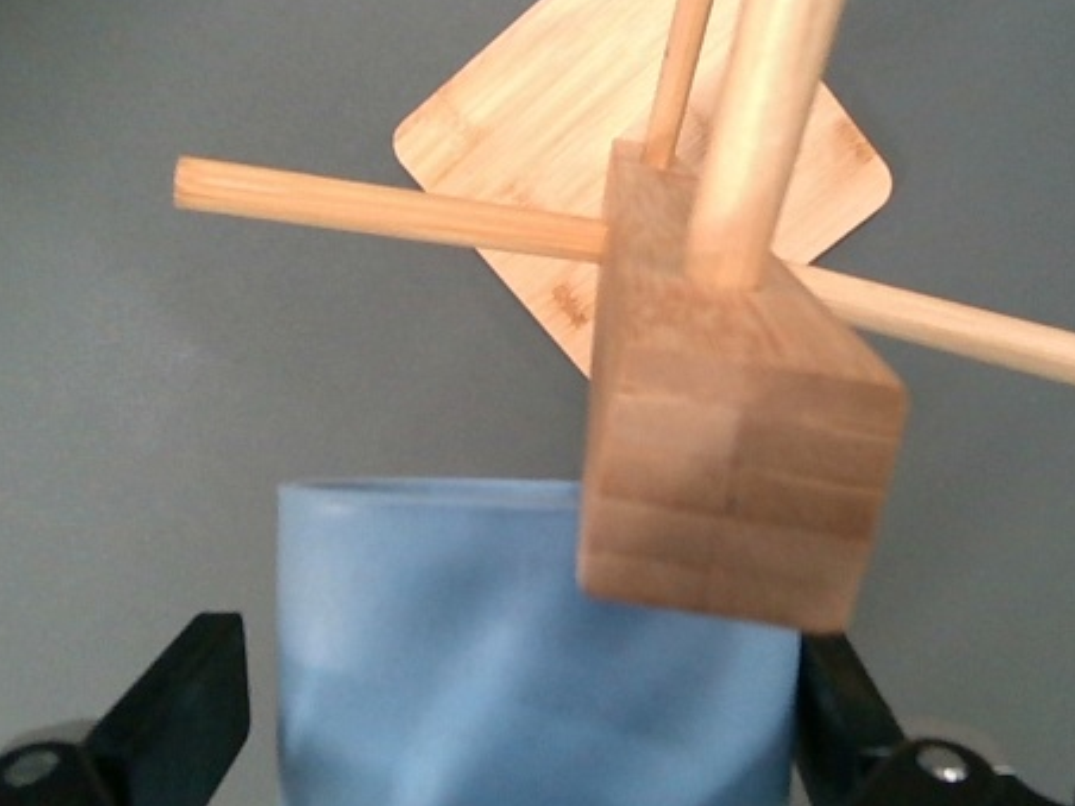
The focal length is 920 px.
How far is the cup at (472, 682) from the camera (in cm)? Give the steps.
Real span: about 7.1 cm
Edges: (279, 682), (795, 682)
Span in pixels = 795 - 279 = 516 px
Distance from the camera = focal length * real span / span in pixels = 920 * 7.1 / 516 = 12.7 cm
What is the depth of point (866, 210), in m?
0.401
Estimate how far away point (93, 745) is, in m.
0.115
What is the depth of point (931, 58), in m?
0.394
